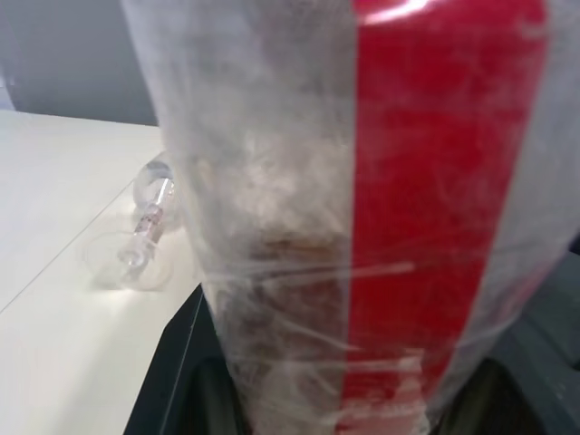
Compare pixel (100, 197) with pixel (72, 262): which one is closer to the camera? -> pixel (72, 262)
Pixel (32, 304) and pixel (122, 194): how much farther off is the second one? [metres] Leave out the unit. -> 0.142
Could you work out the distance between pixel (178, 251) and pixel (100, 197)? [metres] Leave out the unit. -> 0.158
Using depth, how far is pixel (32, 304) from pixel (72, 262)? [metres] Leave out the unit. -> 0.052
